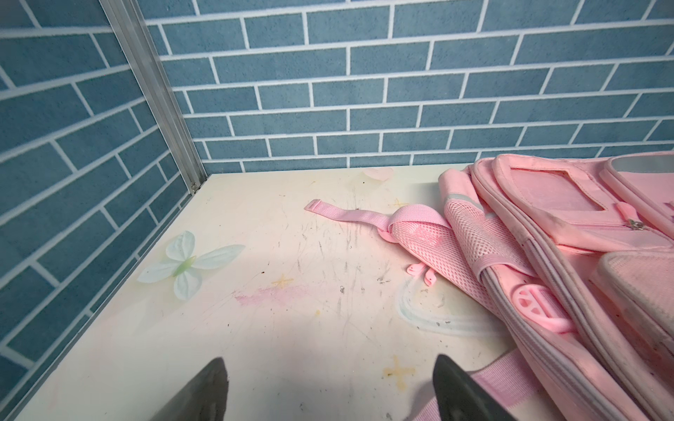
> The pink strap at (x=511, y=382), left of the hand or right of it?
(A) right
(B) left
A
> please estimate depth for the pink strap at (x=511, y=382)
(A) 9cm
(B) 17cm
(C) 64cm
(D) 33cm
B
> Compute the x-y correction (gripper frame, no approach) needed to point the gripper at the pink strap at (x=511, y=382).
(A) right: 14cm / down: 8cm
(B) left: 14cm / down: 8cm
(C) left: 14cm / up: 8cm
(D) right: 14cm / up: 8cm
A
